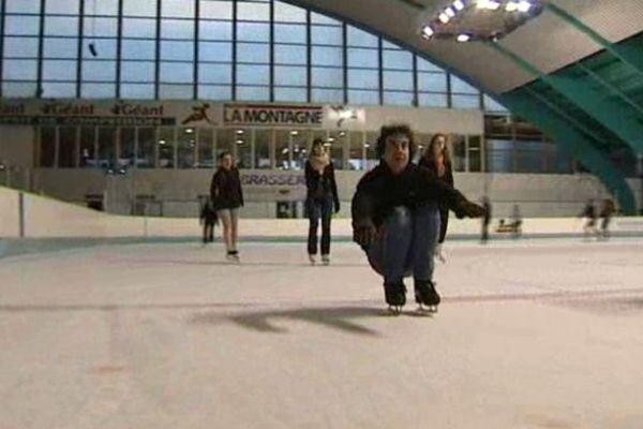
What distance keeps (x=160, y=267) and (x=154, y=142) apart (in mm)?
26908

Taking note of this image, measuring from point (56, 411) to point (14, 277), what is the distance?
406 cm

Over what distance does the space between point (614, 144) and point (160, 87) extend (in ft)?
73.9

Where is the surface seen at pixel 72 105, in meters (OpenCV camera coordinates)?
(-11.79, -5.15, 32.41)

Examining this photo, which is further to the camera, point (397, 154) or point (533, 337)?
point (397, 154)

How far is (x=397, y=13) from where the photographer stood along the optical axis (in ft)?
101

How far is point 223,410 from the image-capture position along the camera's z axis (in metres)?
1.73

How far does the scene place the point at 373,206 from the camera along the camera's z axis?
319cm

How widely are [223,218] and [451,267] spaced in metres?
2.89

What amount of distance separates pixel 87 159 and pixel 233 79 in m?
7.96

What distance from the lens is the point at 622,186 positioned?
34062mm

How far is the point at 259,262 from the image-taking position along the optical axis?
7699mm

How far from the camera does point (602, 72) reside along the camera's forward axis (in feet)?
90.4

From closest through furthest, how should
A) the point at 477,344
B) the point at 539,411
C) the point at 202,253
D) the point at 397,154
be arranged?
the point at 539,411
the point at 477,344
the point at 397,154
the point at 202,253

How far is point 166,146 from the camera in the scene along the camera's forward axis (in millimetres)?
32719

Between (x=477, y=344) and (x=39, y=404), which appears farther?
(x=477, y=344)

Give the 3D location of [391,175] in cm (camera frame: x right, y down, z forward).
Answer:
(34, -19, 328)

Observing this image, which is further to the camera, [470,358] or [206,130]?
[206,130]

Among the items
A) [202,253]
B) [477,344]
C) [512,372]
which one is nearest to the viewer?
[512,372]

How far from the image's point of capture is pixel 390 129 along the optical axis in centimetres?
332

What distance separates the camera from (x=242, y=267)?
679 cm

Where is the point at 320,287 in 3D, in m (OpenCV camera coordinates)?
(0.00, 0.49, 4.61)

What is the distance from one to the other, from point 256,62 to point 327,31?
405 centimetres
